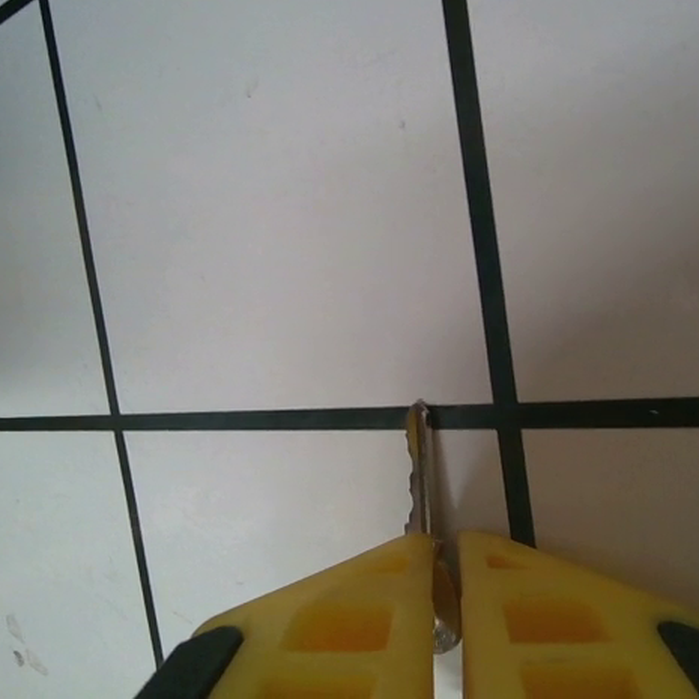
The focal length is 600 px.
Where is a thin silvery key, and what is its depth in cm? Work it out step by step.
Pixel: (424, 522)
Edge pixels: (408, 412), (445, 651)
Apparent size = sqrt((445 - 408)^2 + (651 - 412)^2) = 242 px
Physical size: about 3.9 cm
Distance = focal length * physical size / apparent size = 600 * 3.9 / 242 = 9.7 cm
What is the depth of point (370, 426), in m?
0.101
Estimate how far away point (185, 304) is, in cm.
12.1
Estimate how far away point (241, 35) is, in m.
0.104
